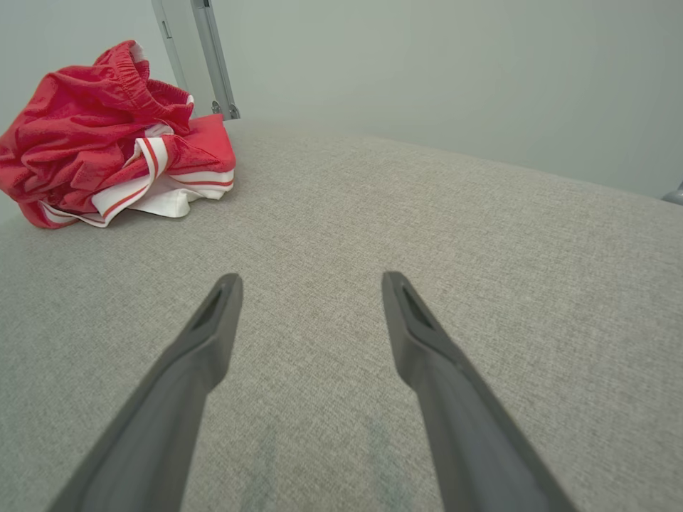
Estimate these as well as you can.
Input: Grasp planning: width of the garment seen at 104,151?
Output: 183 millimetres
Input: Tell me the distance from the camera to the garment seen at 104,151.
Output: 303 millimetres
